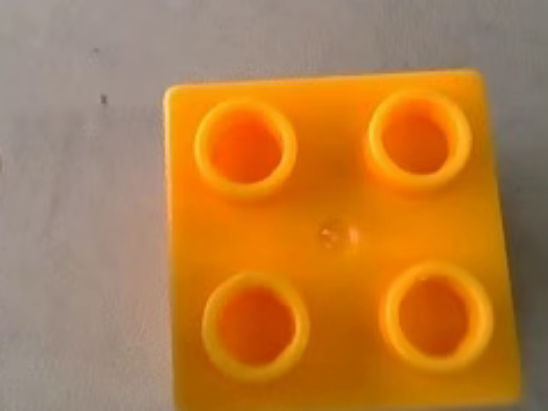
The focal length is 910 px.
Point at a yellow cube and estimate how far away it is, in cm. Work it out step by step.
Position in the image: (331, 200)
Opposite edges: (171, 251), (503, 236)
Apparent span = sqrt((503 - 171)^2 + (251 - 236)^2) = 332 px
Real span: about 3.4 cm
Depth = focal length * real span / apparent span = 910 * 3.4 / 332 = 9.3 cm
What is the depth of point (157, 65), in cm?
13.0
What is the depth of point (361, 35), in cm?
12.9
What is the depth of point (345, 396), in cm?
9.0
